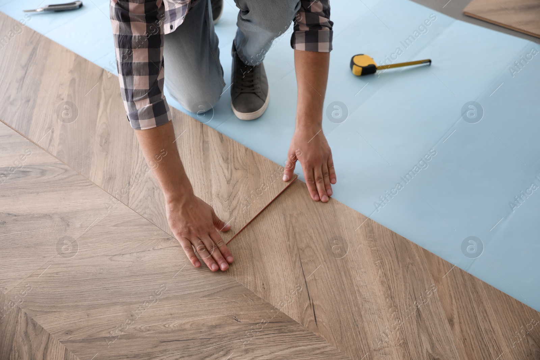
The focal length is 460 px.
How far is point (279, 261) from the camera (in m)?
0.864
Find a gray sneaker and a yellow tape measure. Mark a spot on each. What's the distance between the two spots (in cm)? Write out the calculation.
Gray sneaker: at (248, 89), depth ~ 112.1 cm
Yellow tape measure: at (372, 67), depth ~ 119.1 cm
Gap across the image ~ 32.6 cm
Depth gap = 119.1 - 112.1 = 7.0 cm
Distance = sqrt(gap across the image**2 + depth gap**2) = sqrt(32.6**2 + 7.0**2) = 33.3 cm
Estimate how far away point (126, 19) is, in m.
0.737
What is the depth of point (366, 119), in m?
1.118
